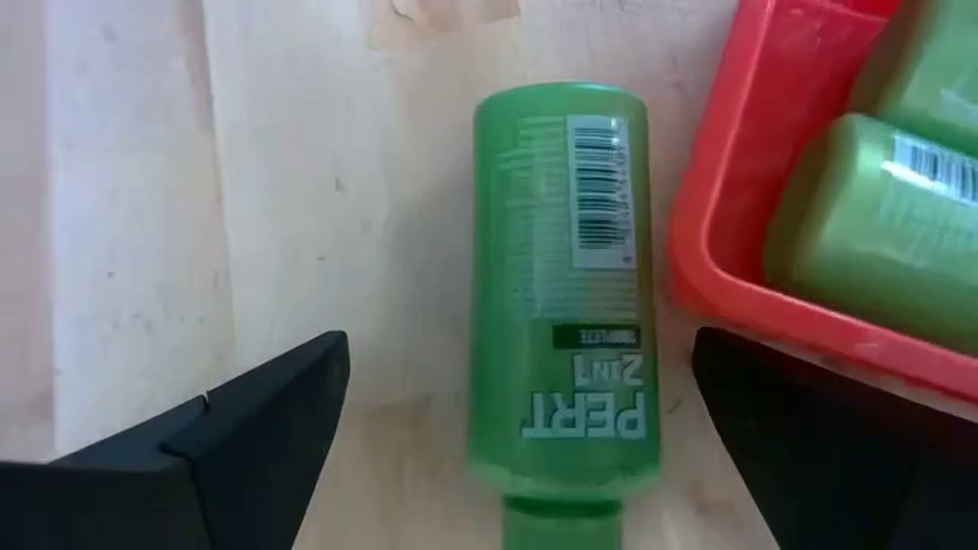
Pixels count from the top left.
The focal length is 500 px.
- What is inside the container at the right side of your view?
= Green bottles
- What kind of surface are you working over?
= It is a light-coloured wooden surface with visible planks.
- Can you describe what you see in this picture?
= A green Pert 2in1 bottle lies on a pale wooden surface between two dark gripper fingers, beside a red container holding more green items.
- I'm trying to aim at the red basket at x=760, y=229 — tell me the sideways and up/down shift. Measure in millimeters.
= right: 51, up: 26
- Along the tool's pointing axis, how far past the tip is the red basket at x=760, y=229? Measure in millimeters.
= 12
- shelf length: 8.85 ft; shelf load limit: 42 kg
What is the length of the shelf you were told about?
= 8.85 ft
